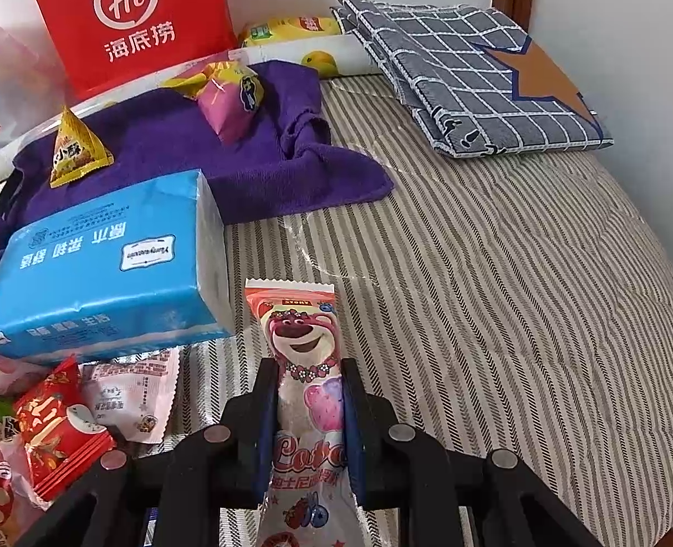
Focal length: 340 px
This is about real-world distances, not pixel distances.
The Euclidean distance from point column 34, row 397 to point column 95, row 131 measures 32 cm.
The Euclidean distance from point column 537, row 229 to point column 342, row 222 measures 15 cm.
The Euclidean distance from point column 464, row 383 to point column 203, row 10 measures 44 cm.
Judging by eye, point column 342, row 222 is 22 cm from the camera.
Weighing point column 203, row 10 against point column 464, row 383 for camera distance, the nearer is point column 464, row 383.
